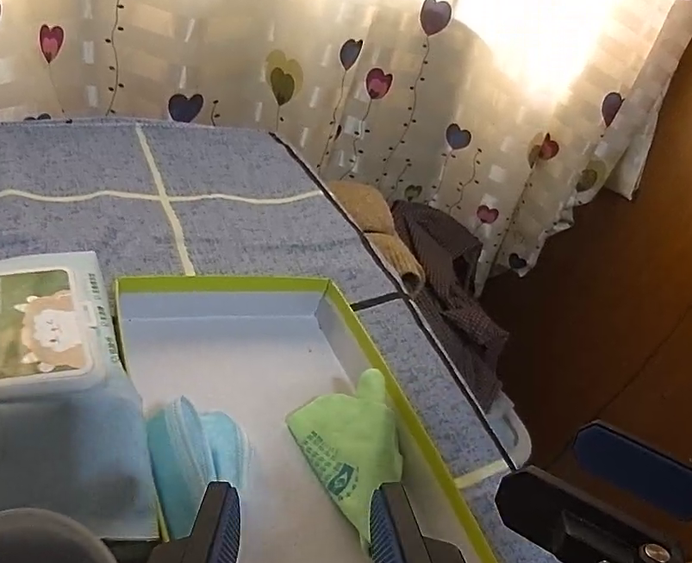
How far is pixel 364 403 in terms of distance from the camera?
0.974ft

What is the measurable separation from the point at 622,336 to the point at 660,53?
53.0 cm

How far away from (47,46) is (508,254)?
2.845ft

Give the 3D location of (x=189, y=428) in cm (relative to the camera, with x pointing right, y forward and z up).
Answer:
(-7.3, 23.3, -6.7)

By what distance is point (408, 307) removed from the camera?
0.419 metres

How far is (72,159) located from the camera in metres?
0.452

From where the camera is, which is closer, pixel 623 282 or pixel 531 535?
pixel 531 535

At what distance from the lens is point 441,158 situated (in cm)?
95.0

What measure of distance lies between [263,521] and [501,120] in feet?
2.661

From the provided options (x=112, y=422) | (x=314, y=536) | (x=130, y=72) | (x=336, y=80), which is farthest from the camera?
(x=336, y=80)

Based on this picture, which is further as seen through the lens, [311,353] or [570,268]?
[570,268]

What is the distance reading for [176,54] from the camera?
23.06 inches

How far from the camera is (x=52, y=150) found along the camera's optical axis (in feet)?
1.480

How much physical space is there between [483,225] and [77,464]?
3.007 feet

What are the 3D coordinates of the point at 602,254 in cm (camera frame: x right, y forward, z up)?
(49.6, 94.2, 6.6)

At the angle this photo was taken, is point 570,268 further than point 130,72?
Yes

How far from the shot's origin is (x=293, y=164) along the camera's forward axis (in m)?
0.573

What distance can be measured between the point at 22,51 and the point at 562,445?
1145 millimetres

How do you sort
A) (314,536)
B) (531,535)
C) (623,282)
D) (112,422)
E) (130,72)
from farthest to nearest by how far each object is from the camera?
1. (623,282)
2. (130,72)
3. (314,536)
4. (112,422)
5. (531,535)

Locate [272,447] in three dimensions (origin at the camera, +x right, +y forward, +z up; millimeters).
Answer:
(-40, 283, -92)

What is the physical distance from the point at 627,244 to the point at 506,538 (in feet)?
2.585

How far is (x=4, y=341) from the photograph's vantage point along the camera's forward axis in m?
0.190

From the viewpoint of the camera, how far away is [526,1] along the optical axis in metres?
0.749
